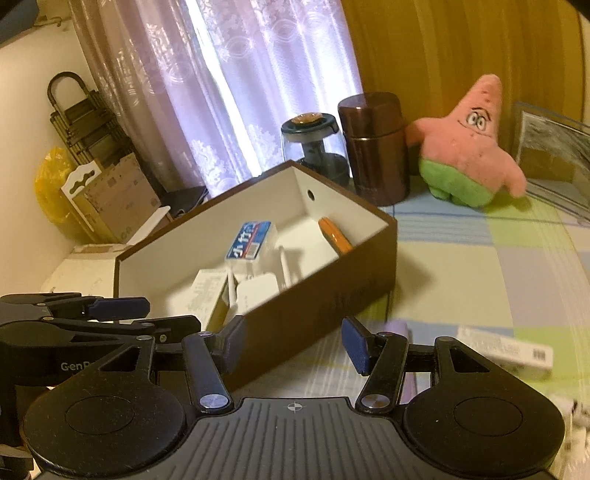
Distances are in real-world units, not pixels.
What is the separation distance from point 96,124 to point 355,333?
2.306 meters

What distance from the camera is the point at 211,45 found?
1119mm

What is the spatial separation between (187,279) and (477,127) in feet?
1.858

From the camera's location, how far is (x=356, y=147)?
438mm

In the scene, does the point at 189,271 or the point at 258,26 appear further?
the point at 258,26

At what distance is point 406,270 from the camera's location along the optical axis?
0.371 metres

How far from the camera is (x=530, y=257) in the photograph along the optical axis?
30.6 centimetres

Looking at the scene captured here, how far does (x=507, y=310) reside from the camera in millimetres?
271

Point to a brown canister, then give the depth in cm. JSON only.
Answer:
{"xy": [377, 148], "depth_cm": 42.1}

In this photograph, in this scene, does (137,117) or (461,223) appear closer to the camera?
(461,223)

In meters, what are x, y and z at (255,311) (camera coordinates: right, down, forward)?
(-0.034, 0.051, 0.244)

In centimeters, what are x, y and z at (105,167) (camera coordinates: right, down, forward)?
(-137.7, -63.9, 160.8)

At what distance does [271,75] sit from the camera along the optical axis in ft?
3.942

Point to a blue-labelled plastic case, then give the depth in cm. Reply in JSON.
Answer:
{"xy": [250, 240], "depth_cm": 39.2}

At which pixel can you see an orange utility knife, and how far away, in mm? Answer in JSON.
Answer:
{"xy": [333, 234], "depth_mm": 405}

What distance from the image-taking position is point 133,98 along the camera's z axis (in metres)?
1.451

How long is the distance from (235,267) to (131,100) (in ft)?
6.143

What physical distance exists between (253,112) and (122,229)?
39.14 inches

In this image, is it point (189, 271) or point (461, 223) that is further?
point (189, 271)

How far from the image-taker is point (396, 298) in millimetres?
344

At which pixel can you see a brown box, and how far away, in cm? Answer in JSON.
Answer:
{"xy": [331, 307], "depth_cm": 30.0}

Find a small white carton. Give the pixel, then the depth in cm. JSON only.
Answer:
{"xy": [505, 350], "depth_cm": 20.8}

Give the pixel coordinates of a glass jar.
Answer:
(313, 148)
